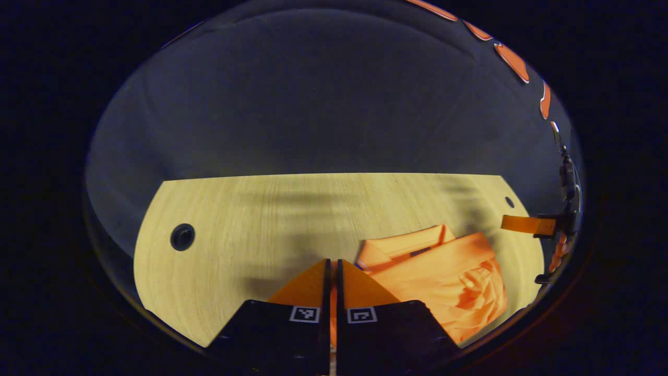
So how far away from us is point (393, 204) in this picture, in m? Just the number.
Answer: 0.285
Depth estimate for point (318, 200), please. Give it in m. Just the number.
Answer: 0.276
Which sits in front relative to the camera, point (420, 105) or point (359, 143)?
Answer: point (420, 105)
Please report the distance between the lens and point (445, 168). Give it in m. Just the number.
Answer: 0.354
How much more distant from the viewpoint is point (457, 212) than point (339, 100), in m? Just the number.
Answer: 0.098
